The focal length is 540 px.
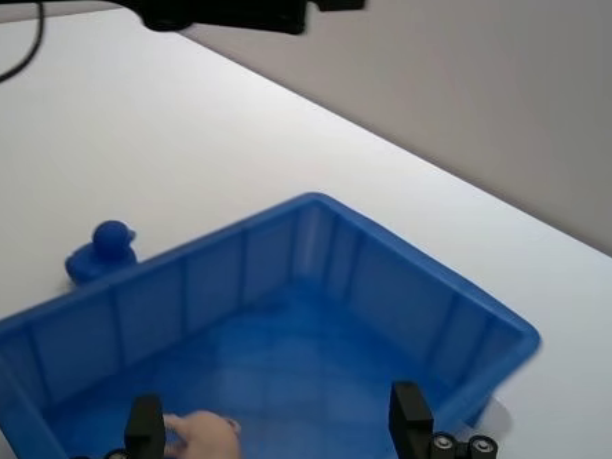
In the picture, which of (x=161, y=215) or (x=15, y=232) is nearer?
(x=15, y=232)

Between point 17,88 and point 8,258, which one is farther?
point 17,88

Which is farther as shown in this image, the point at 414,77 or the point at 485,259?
the point at 414,77

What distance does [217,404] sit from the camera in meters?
0.31

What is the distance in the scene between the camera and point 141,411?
0.15 m

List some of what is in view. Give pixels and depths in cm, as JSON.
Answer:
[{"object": "small blue duck-like toy", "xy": [101, 255], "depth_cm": 37.2}]

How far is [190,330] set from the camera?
1.147 feet

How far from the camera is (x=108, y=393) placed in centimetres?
30.5

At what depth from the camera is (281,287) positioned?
1.319 feet

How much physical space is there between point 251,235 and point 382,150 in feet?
0.98

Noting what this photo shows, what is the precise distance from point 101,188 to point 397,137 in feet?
1.09

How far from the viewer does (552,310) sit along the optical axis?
431mm

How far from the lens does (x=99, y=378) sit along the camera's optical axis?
309 mm

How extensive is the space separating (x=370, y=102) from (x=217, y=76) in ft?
0.69

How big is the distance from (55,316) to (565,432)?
0.31 metres

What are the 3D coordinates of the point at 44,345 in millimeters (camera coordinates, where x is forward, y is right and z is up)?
(268, -136, -60)

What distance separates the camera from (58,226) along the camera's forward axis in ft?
1.41

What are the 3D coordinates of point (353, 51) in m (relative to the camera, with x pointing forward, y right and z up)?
(0.638, 0.053, 0.202)
